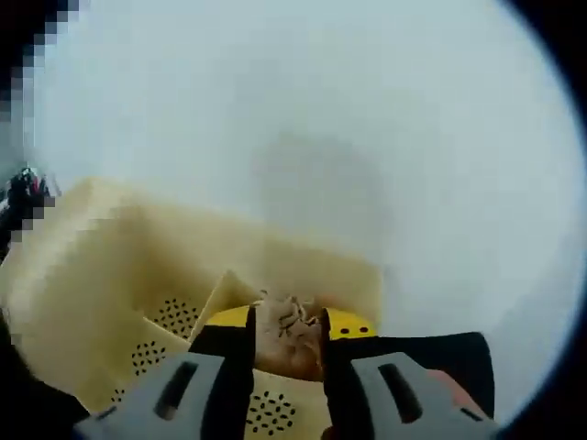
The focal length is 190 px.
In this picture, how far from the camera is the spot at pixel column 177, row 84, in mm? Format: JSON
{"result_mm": 91}
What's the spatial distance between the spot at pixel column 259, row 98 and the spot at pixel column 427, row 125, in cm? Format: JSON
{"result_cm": 9.5}
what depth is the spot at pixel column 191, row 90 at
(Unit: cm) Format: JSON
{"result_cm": 9.3}
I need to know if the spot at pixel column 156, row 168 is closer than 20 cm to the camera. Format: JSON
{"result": true}
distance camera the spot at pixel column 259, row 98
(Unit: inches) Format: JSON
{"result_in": 3.6}
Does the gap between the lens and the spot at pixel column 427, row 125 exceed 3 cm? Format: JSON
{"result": true}
